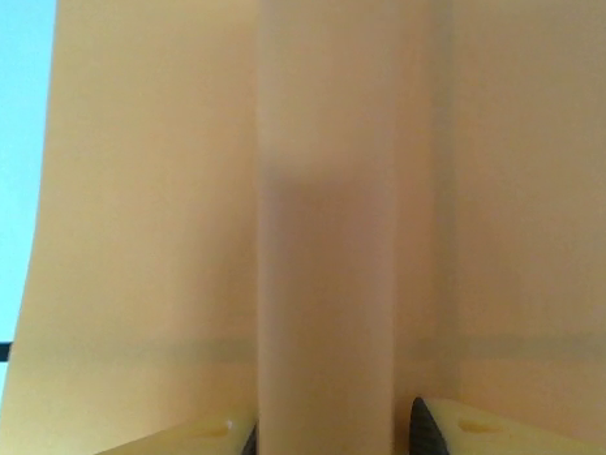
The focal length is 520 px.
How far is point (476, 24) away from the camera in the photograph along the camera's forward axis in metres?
0.088

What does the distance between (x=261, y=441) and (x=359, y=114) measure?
0.158ft

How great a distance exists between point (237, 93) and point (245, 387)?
5.4 centimetres

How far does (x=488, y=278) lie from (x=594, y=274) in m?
0.019

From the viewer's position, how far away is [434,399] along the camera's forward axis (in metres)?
0.086

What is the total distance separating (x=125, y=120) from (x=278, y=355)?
0.054m

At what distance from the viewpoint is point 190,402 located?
0.098 metres

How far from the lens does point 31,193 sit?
0.327 feet

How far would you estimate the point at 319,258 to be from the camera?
0.068 meters

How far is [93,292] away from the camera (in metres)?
0.099

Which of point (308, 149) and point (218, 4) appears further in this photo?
point (218, 4)

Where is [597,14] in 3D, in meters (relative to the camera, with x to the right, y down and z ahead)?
(0.050, -0.036, 0.084)

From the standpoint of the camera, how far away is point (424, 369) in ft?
0.305

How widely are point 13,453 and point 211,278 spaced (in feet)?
0.180

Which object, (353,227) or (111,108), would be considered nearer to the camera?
(353,227)

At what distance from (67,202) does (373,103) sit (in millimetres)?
63

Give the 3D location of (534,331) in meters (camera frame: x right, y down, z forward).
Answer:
(0.042, 0.019, 0.091)

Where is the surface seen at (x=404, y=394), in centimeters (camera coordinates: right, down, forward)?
(1.9, 3.1, 9.3)

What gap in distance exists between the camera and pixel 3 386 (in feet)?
0.340

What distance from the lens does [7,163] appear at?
0.328 feet

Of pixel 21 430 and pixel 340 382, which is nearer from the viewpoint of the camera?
pixel 340 382
